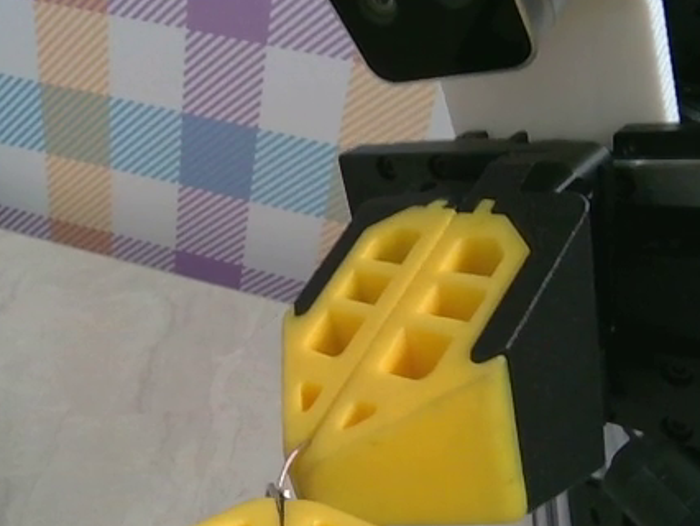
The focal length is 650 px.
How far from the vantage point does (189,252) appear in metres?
0.788

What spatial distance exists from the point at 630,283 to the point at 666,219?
15mm

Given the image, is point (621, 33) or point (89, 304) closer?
point (621, 33)

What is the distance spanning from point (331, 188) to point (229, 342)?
0.676 feet

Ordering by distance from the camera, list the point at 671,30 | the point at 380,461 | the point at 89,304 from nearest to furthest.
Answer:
1. the point at 380,461
2. the point at 671,30
3. the point at 89,304

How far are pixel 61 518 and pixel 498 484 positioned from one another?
1.379 ft

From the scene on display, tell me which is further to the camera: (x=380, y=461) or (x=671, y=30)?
(x=671, y=30)

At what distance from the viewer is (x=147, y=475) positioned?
47.9 centimetres

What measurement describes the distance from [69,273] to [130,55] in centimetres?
24.6

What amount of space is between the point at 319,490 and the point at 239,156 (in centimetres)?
64.0

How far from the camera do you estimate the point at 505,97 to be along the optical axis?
159mm

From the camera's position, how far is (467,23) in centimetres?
13.0

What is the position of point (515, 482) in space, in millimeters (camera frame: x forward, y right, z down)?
(113, 28, 38)

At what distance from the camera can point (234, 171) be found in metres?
0.727

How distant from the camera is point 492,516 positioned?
0.114 meters

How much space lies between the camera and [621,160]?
0.143 meters

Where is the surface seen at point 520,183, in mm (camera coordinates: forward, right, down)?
(133, 33, -16)

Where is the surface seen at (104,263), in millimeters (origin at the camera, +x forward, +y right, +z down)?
(710, -279, 1)

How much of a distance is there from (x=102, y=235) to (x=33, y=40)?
24.2 centimetres

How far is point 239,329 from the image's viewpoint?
25.84 inches

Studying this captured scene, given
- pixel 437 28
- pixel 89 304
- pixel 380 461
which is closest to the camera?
pixel 380 461

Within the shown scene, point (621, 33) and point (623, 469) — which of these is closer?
point (621, 33)

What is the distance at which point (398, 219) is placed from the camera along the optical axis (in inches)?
5.58
